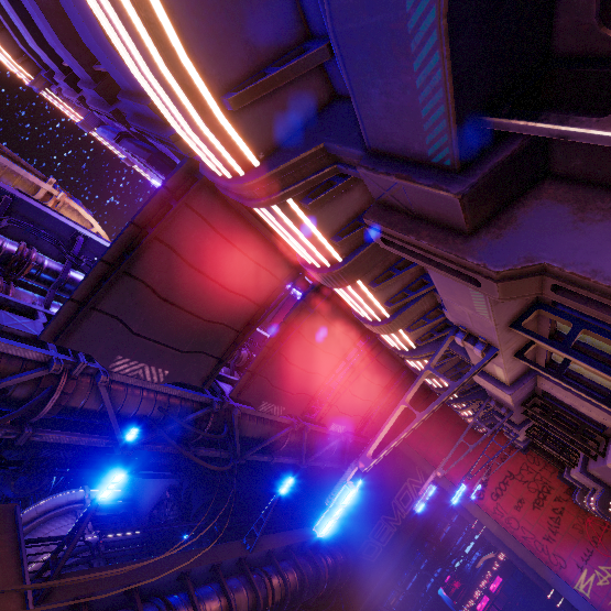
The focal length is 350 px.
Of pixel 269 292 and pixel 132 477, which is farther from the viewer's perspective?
pixel 132 477

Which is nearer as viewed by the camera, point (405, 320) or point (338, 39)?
point (338, 39)

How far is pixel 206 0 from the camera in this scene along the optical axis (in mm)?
2082

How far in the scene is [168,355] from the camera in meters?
8.13

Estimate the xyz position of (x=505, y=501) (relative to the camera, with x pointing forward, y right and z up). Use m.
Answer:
(17.29, 9.73, -9.46)

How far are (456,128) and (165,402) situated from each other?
11307 millimetres

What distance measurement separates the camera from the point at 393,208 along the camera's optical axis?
2416 millimetres

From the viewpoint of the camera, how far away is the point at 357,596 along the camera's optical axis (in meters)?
20.5

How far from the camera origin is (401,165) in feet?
6.73

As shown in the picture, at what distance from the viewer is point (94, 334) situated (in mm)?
6805

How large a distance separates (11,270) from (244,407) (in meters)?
8.11

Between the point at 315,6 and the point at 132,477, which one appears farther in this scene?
the point at 132,477

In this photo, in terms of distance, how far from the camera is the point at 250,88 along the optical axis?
2360 mm

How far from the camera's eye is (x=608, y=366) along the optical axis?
13.6 ft

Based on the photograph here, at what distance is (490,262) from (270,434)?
14.8 metres

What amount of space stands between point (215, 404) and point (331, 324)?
458cm

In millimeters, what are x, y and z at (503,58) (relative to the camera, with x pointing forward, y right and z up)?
(1478, 877, 1091)

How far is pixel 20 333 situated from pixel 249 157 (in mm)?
8027

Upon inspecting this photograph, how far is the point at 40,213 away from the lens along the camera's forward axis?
33.4ft

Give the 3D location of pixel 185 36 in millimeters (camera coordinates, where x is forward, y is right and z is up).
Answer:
(2166, -756, 1699)

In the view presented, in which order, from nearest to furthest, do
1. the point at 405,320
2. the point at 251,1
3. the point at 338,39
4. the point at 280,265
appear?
the point at 338,39 → the point at 251,1 → the point at 405,320 → the point at 280,265

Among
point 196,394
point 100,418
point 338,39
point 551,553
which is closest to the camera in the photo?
point 338,39

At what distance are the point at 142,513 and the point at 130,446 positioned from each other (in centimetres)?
3053
